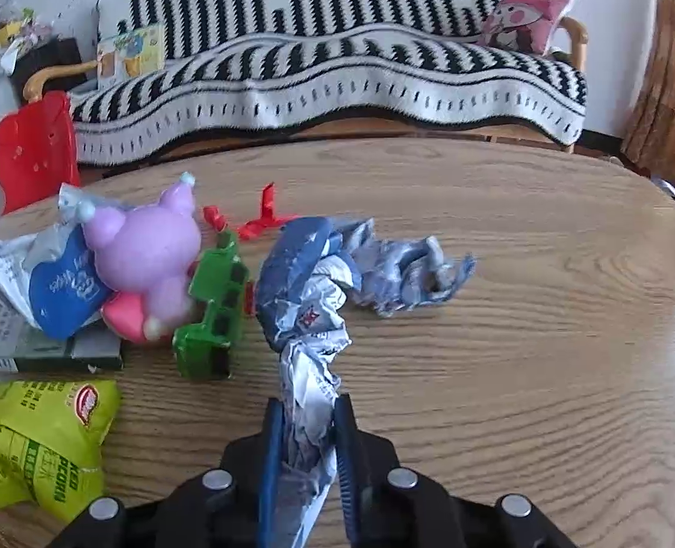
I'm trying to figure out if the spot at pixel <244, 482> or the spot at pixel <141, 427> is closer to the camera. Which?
The spot at pixel <244, 482>.
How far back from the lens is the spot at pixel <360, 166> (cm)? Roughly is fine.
About 31 cm.
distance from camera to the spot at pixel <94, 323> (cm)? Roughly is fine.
About 17 cm.
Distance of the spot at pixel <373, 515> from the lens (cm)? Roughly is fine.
About 6 cm.
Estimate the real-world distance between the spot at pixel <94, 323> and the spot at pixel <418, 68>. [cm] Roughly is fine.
About 85 cm.
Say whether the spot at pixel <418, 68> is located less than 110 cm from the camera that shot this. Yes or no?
Yes.
